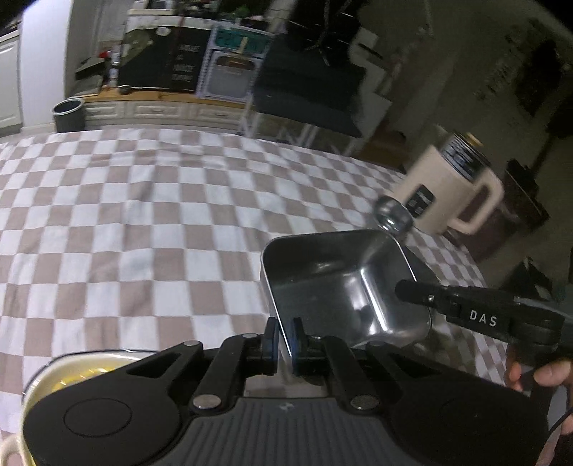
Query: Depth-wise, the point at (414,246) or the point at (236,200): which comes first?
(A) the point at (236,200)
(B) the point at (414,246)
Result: A
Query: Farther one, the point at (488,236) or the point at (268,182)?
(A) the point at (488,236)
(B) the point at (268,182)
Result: A
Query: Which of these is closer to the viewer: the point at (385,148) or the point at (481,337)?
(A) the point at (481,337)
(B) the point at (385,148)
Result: A
